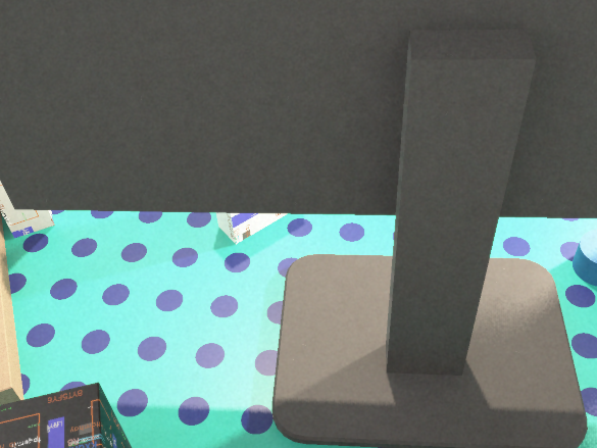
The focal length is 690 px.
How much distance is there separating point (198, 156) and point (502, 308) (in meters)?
0.282

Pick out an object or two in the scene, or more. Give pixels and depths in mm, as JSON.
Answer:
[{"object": "monitor", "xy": [322, 108], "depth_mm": 368}]

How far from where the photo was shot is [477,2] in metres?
0.318

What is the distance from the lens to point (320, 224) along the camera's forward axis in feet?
2.062

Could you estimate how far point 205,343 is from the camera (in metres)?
0.546

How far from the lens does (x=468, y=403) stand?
489mm

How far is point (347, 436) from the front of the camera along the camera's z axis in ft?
1.563

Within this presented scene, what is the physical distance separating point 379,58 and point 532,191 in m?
0.129

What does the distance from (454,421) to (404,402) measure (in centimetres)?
3.6

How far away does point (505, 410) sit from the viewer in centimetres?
48.4

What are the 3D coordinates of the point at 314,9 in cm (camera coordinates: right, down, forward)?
(0.8, -10.2, 32.6)

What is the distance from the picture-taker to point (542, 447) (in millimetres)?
464

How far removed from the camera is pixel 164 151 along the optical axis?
39.9cm

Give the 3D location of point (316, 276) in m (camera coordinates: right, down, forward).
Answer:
(0.015, 0.043, 0.574)
